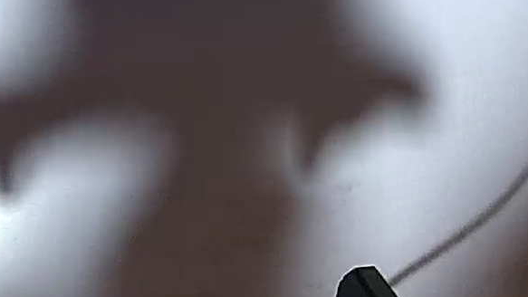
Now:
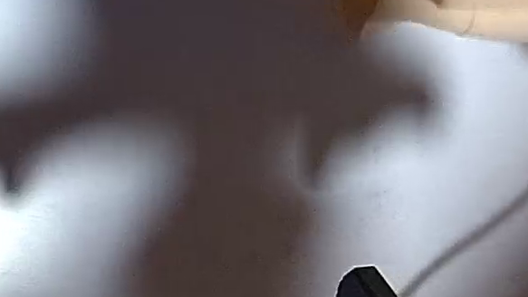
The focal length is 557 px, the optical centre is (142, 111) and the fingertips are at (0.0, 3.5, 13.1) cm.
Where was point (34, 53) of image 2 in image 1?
[15, 48]
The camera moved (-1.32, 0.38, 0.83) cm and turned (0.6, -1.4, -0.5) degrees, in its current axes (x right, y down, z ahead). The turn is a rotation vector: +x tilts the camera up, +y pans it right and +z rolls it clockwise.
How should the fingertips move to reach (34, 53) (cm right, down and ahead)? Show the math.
In image 1: (15, 48)
Lens distortion: too large to triangulate
Depth by eye ≈ 16.6 cm
Right of the camera = (x − centre x) × depth / focal length = (34 − 142) × 16.6 / 557 = -3.2 cm
Down from the camera = (y − centre y) × depth / focal length = (53 − 111) × 16.6 / 557 = -1.7 cm
From the fingertips = (right, down, depth) − fingertips = (-3.2, -1.7, 16.6) − (0.0, 3.5, 13.1) = (-3.2, -5.2, 3.5) cm
Is that point where the fingertips would close? no
